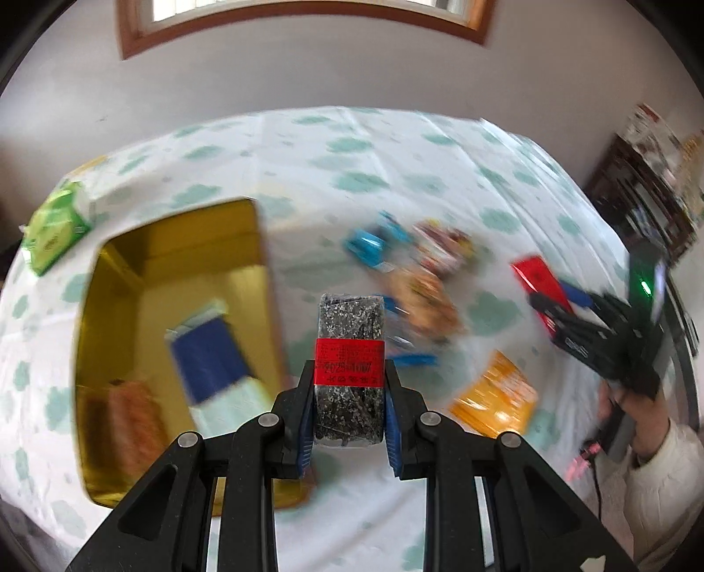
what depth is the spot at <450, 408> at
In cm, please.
19.0 cm
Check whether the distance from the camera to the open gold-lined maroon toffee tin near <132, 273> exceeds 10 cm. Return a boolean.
true
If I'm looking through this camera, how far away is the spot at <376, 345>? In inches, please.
4.0 in
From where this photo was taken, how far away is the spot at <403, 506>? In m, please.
0.151 m
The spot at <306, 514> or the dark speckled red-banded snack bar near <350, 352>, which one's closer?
the dark speckled red-banded snack bar near <350, 352>
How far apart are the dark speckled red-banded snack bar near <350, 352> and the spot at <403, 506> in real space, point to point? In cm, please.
14.4 cm
